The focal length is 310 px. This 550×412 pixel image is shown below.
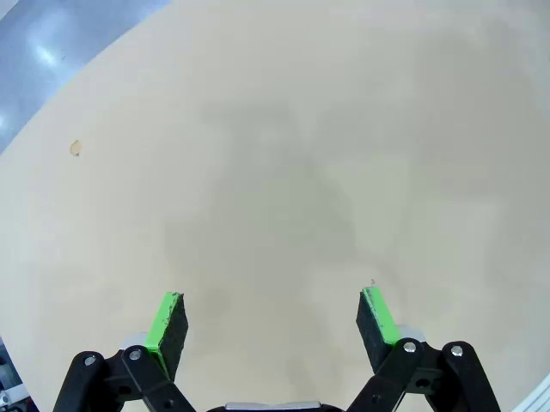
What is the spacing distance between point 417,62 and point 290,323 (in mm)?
272

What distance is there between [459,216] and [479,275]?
0.057 m

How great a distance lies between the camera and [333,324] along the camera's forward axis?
0.243 m

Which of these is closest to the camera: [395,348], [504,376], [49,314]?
[395,348]

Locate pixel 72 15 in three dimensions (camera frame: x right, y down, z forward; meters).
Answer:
(-1.267, -1.227, 1.383)

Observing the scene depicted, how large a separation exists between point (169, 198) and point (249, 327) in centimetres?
13.3

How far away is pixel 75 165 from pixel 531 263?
18.88 inches

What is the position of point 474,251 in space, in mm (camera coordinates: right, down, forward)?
(178, 36, 236)

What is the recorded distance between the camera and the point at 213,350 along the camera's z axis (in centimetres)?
25.0

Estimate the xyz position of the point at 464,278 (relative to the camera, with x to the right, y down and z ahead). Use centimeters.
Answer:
(16.7, 5.9, 23.4)

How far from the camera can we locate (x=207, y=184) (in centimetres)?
26.8

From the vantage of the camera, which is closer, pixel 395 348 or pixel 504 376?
pixel 395 348

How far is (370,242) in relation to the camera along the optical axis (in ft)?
0.813

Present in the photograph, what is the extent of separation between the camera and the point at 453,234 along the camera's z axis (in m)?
0.240

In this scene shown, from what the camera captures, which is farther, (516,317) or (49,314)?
(49,314)

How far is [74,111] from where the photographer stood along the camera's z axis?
0.976 feet

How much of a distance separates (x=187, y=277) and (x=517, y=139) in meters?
0.348

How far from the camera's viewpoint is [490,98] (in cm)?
25.0

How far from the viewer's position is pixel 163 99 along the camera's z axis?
28.4cm

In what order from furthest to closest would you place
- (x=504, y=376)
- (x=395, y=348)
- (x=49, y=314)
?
(x=49, y=314) → (x=504, y=376) → (x=395, y=348)

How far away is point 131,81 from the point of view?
29.3cm

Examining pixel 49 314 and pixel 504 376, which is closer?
pixel 504 376

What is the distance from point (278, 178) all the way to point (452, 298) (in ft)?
0.610
